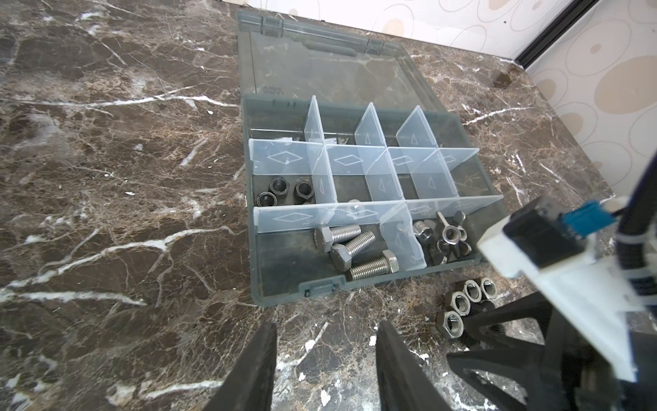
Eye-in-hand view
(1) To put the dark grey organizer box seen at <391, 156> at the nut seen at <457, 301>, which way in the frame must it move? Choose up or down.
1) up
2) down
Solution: 2)
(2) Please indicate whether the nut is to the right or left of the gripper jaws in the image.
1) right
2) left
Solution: 1)
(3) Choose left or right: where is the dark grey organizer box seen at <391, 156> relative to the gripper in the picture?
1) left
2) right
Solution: 2)
